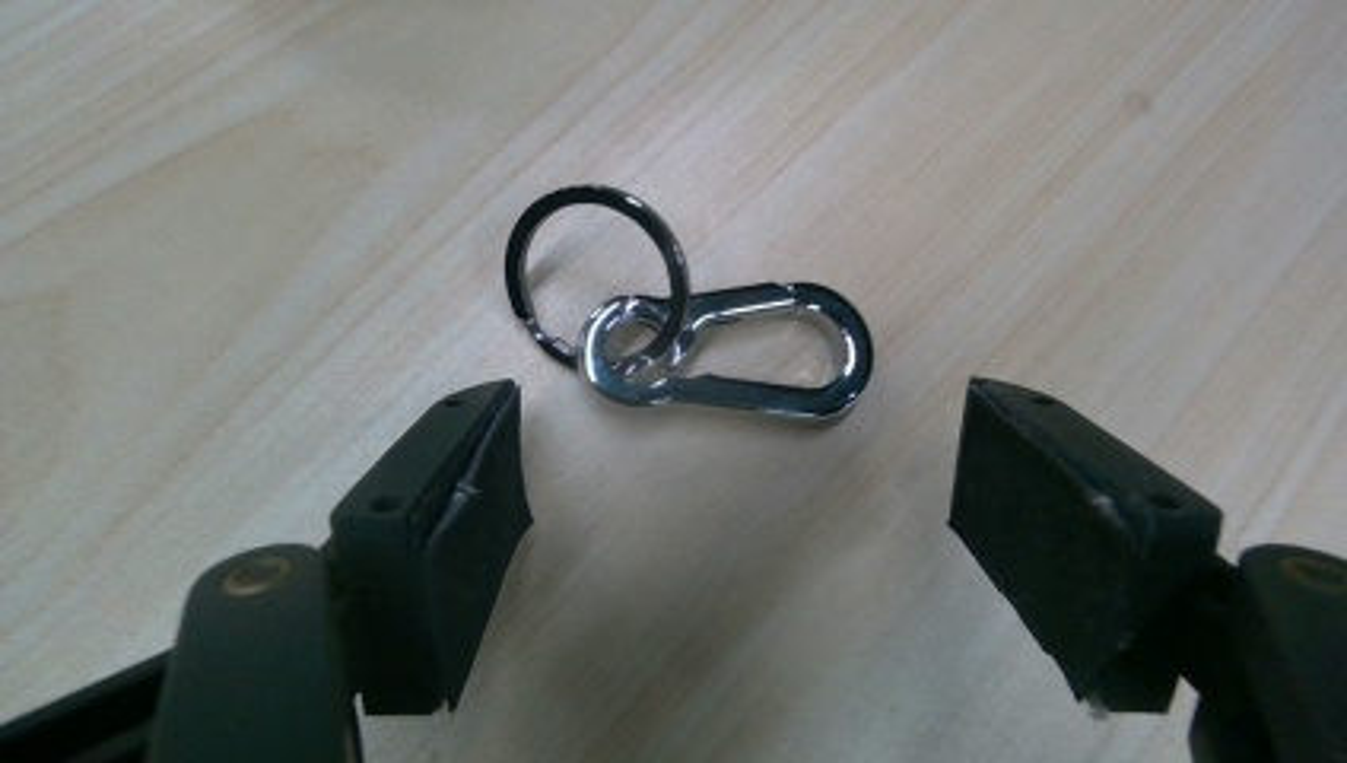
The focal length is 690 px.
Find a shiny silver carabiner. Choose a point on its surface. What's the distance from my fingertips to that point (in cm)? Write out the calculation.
Where the fingertips would meet: at (732, 427), depth ≈ 11.4 cm
Shiny silver carabiner: at (770, 300), depth ≈ 11.5 cm
Forward = object depth - fingertip depth = 11.5 - 11.4 = 0.1 cm
Right of the fingertips ≈ 0.7 cm
Down from the fingertips ≈ -2.1 cm
Distance = sqrt(forward^2 + right^2 + down^2) = sqrt(0.1^2 + 0.7^2 + (-2.1)^2) = 2.2 cm
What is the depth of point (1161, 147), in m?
0.137
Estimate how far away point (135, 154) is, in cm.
11.4
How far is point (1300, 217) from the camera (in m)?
0.138
